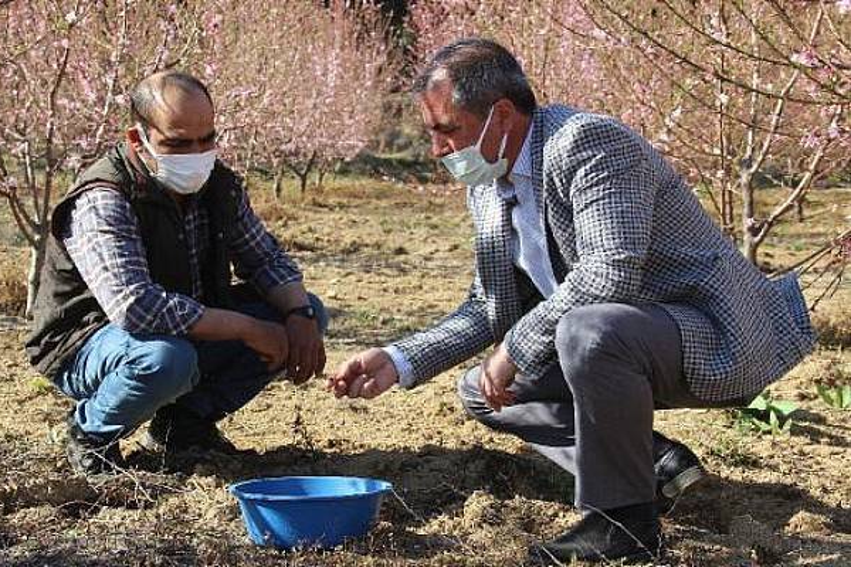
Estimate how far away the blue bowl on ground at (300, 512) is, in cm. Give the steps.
Opposite edges: (229, 489), (392, 489)
Physical size ≈ 37.0 cm
Size in the image = 392 − 229 = 163 px
Focal length ≈ 1340 px
Distance from the camera = focal length × physical size / size in the image = 1340 × 37.0 / 163 = 304.2 cm
